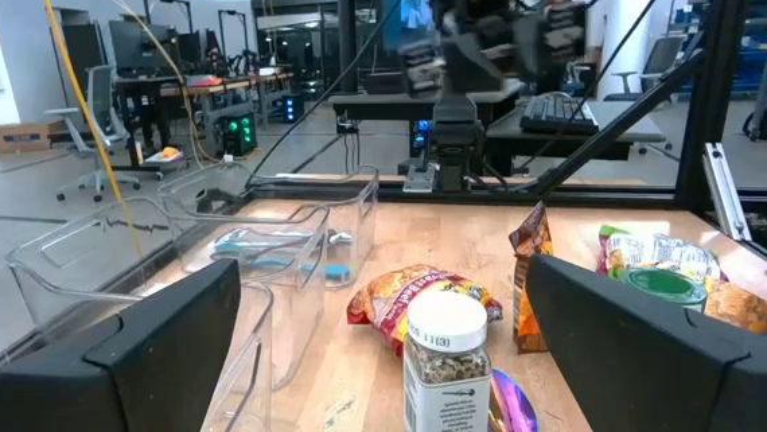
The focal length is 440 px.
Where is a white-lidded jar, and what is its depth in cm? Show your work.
Pixel: (446, 358)
Endpoints: (404, 360), (489, 360)
Span in the image = 489 - 404 = 85 px
Real span ≈ 4.8 cm
Distance from the camera = focal length * real span / span in the image = 440 * 4.8 / 85 = 24.8 cm
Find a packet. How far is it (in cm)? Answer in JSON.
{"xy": [380, 302], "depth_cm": 40.8}
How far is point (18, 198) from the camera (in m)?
3.645
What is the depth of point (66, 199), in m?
3.586
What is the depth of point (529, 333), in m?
0.378
